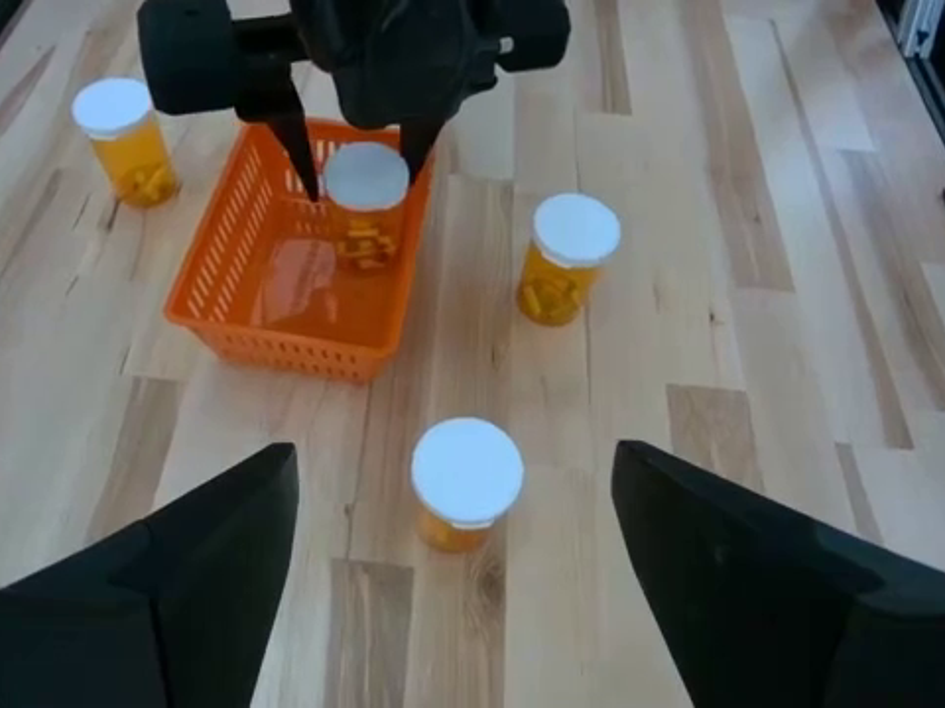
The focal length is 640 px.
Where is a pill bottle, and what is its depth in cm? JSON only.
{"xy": [113, 107], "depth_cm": 36.0}
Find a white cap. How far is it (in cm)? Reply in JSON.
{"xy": [467, 461], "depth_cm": 26.1}
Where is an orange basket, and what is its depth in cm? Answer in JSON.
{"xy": [288, 311], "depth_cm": 37.2}
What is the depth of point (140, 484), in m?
0.318
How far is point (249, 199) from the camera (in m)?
0.370
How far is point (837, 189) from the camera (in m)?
0.443
